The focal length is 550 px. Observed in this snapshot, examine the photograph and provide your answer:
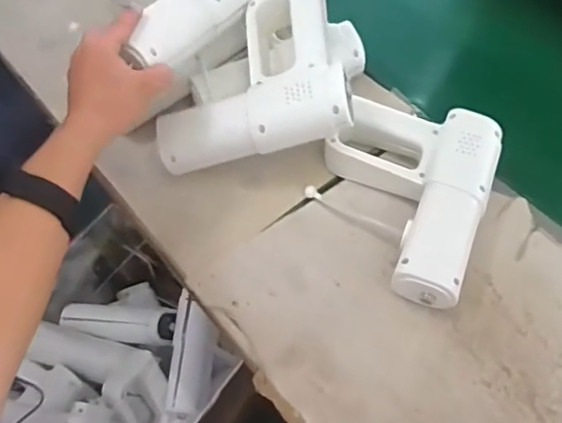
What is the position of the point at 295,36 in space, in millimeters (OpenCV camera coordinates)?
(16, -188, 595)

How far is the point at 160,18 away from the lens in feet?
1.82

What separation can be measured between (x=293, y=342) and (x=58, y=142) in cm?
27.7

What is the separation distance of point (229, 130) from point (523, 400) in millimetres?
378

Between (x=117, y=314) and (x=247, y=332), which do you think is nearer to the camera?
(x=247, y=332)

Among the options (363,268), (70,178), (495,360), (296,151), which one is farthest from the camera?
(296,151)

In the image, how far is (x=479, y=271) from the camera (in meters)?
0.56

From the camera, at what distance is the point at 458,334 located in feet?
1.73

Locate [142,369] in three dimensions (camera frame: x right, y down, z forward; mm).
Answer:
(-212, 242, 849)

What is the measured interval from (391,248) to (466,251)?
0.07 meters

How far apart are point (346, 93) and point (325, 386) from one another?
0.933ft

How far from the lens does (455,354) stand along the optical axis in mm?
517

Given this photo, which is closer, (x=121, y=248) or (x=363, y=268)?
(x=363, y=268)

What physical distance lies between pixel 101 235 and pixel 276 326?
0.70 metres

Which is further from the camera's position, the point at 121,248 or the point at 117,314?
the point at 121,248

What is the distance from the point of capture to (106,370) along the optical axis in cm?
89.5

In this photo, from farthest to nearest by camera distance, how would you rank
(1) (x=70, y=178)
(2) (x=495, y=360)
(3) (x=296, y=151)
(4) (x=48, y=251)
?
(3) (x=296, y=151)
(2) (x=495, y=360)
(1) (x=70, y=178)
(4) (x=48, y=251)

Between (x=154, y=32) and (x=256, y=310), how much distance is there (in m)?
0.29

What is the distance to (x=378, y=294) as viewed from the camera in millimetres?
547

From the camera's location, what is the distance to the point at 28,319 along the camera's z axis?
1.303 ft

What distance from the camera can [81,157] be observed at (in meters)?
0.48

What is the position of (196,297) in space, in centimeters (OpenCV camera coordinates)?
(-8.6, 8.8, 56.2)

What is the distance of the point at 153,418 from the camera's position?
90.5 cm
